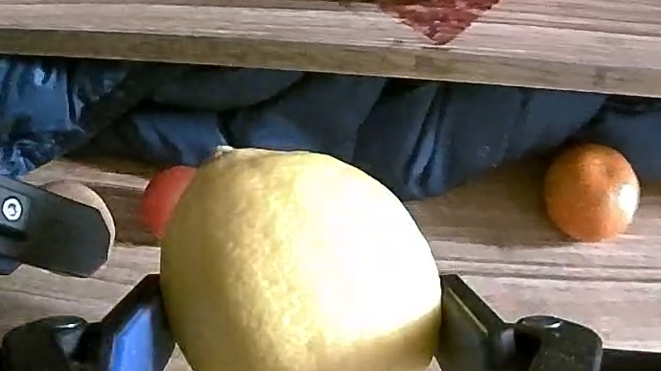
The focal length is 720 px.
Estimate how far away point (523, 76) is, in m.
0.201
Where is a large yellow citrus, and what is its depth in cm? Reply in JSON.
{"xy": [296, 272], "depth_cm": 11.4}
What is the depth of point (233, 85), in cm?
22.7
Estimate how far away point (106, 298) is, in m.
0.220
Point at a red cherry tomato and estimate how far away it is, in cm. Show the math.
Position in the image: (153, 195)
Edges: (146, 227), (178, 166)
Size in pixels = √((178 - 146)² + (227 - 166)²) = 69 px
Real size ≈ 2.2 cm
Depth = focal length · real size / size in pixels = 720 · 2.2 / 69 = 23.0 cm
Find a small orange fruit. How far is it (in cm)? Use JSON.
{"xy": [590, 182], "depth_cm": 21.7}
